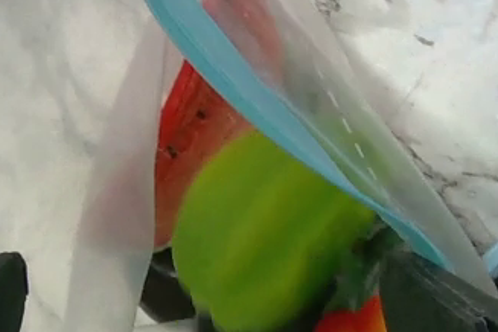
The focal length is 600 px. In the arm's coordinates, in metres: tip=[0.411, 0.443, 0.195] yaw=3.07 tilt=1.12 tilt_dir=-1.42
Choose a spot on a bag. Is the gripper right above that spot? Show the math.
Bag: at (41, 60)
Spot straight below the gripper: (284, 273)
Gap right in the image ≈ -0.199 m
Gap up in the image ≈ 0.151 m
Image right, in the arm's axes = (cos(yaw), sin(yaw)) = (cos(3.07), sin(3.07)) = (-0.997, 0.072)
Image up, in the arm's axes = (-sin(yaw), cos(yaw)) = (-0.072, -0.997)
Move = gap right * image right + gap up * image up = -0.199 * (-0.997, 0.072) + 0.151 * (-0.072, -0.997) = (0.188, -0.165) m
Target = tip + move = (0.411, 0.443) + (0.188, -0.165) = (0.599, 0.278) m
Distance to move = sqrt(0.188^2 + (-0.165)^2) = 0.250 m
Lined up (within 0.02 m)? 0.250 >= 0.02, so no
